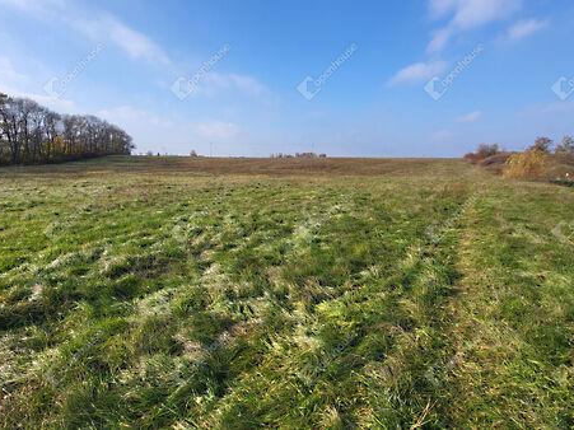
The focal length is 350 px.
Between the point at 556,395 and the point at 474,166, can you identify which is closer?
the point at 556,395

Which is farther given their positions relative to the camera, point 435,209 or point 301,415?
point 435,209

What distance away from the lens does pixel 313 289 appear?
537cm

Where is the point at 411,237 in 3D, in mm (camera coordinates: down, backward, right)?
(533, -8511, 2948)

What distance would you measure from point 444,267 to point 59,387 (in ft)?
19.3

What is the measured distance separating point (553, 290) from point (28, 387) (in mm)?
6639

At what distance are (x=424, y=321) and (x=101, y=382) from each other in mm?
3743

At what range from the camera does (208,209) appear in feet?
42.4

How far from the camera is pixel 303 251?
24.0 feet

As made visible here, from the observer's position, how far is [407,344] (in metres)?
3.96

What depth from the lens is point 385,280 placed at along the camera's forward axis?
5721 millimetres

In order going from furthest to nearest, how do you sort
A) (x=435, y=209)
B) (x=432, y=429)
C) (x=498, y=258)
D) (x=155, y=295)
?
(x=435, y=209), (x=498, y=258), (x=155, y=295), (x=432, y=429)

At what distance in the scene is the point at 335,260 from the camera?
673cm

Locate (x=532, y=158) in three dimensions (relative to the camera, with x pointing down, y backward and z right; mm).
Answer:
(-5585, -36024, 24117)

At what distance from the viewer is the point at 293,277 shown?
580cm

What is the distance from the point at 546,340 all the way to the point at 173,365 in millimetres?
4045

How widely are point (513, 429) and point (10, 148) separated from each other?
269 ft

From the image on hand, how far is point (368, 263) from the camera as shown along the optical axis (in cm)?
659

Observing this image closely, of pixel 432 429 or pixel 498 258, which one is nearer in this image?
pixel 432 429

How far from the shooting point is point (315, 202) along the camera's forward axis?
14.2m

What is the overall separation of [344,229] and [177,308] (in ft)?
18.0

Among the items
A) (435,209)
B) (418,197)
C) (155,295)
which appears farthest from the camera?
(418,197)

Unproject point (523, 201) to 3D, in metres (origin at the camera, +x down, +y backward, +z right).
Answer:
(-0.55, -15.03, 9.71)
